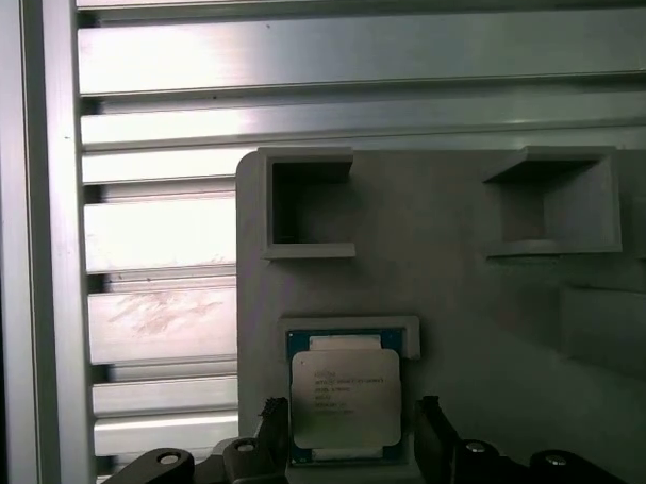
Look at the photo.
<question>Does the surface at (236, 145) appear closer to the camera than the cpu located at (344, 397) in this picture? Answer in JSON.</question>
<answer>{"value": false}</answer>
<question>How far is the surface at (491, 268) away from the cpu located at (344, 397) (cm)? Answer in JSON.</question>
<answer>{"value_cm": 8.4}</answer>
<question>Let me check the distance from the surface at (100, 462) to the surface at (236, 145). Answer in cm. Answer in JSON.</question>
<answer>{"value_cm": 15.3}</answer>
<question>distance from camera to the surface at (397, 23) (cm)? Answer in JSON.</question>
<answer>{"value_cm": 19.4}</answer>
<question>Can you tell if the surface at (556, 464) is closer to the camera than the surface at (163, 354)? Answer in JSON.</question>
<answer>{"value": true}</answer>
<question>I want to know how far the surface at (85, 418) is from the camera. Answer in cm. Answer in JSON.</question>
<answer>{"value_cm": 18.3}</answer>
<question>distance camera the surface at (100, 462)
Answer in cm. Answer in JSON.</question>
<answer>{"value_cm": 18.3}</answer>
<question>Find the distance between the surface at (491, 268) and the camera. Answer in cm. Answer in JSON.</question>
<answer>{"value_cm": 18.3}</answer>
